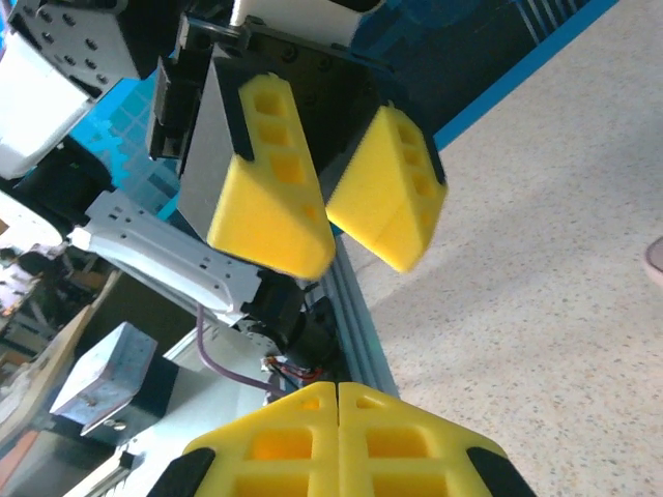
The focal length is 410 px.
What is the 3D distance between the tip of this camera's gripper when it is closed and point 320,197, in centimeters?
5.8

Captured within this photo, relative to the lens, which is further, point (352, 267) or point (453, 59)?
point (453, 59)

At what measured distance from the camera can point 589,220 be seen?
415 mm

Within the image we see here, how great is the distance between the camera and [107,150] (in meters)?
0.688

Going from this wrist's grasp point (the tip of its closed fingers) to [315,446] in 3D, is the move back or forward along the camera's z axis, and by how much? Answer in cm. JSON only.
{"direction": "back", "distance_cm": 2.8}

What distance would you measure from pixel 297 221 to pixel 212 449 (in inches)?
2.50

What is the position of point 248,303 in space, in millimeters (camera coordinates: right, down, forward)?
(-97, 58, 463)

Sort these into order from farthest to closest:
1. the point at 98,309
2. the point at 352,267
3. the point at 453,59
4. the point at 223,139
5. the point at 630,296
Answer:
the point at 98,309 > the point at 453,59 > the point at 352,267 > the point at 630,296 > the point at 223,139

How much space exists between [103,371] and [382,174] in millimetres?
723

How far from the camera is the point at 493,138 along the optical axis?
2.009 ft

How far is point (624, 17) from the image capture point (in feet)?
1.907

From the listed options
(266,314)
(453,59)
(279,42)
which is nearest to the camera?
(279,42)

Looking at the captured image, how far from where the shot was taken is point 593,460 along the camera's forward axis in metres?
0.291

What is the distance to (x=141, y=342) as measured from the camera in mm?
787

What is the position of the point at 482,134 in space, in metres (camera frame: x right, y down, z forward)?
(0.237, -0.189, 0.642)

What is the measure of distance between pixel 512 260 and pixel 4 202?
508 millimetres

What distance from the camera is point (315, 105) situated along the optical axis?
0.169 m

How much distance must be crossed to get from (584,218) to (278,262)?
41.0 centimetres

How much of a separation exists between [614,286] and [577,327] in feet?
0.163

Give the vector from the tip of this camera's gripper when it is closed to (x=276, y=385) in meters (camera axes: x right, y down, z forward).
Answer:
(-0.085, 0.161, 0.502)

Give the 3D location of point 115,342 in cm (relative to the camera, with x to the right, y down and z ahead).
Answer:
(-40.2, 16.6, 74.5)

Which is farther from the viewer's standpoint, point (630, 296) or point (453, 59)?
point (453, 59)

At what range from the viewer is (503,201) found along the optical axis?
0.515 metres

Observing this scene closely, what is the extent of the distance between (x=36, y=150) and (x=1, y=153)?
0.039 m

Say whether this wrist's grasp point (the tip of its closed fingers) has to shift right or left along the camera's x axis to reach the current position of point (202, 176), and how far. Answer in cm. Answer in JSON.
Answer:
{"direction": "left", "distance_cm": 4.2}

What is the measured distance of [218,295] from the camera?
45.1cm

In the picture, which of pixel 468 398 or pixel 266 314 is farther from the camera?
pixel 266 314
